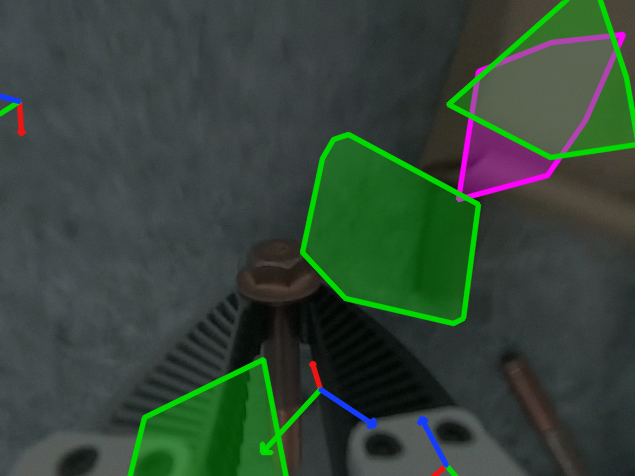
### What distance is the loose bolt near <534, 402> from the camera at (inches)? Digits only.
5.9

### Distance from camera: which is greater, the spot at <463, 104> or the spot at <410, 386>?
spot at <463, 104>

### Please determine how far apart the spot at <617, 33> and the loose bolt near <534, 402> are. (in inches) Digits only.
4.8

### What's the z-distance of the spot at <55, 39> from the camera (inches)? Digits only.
5.4

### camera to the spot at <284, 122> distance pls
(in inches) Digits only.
5.5

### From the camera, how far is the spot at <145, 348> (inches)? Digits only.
5.6

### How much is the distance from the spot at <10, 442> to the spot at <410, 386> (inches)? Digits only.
5.2

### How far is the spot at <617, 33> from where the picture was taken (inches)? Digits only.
5.5

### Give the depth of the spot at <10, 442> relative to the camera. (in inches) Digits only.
5.6

